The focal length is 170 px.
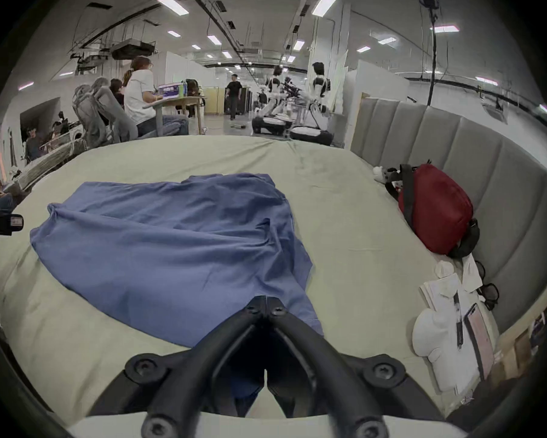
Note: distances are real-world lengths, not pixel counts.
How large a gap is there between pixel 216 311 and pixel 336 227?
251 mm

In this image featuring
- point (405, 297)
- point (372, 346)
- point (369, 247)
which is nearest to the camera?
point (372, 346)

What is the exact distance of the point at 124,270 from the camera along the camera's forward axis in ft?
0.55

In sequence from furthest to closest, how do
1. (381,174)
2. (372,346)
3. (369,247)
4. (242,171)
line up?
(381,174) > (242,171) > (369,247) > (372,346)

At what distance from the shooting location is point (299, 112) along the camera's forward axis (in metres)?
3.26

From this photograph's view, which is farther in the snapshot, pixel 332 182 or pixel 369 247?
pixel 332 182

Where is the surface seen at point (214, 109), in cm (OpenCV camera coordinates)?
(-242.2, -456.1, 596.2)

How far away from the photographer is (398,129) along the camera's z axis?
0.51 m

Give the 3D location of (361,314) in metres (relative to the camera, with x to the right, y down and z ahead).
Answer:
(0.111, 0.119, 0.176)

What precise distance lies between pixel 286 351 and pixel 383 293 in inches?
8.27

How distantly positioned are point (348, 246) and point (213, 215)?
0.23m

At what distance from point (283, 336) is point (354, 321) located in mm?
154

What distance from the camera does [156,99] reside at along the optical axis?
3.381 ft

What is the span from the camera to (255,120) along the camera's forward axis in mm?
3220

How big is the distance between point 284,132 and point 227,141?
9.878 ft

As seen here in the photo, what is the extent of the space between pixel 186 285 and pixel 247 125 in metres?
4.51

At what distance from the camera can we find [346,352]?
0.452 ft

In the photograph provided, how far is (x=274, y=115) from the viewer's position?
10.960 ft

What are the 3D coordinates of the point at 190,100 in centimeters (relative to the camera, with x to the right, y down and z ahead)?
(-93.0, -134.8, 150.7)

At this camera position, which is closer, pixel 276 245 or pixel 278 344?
pixel 278 344

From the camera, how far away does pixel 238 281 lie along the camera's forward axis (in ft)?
0.60

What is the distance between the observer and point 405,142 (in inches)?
19.08
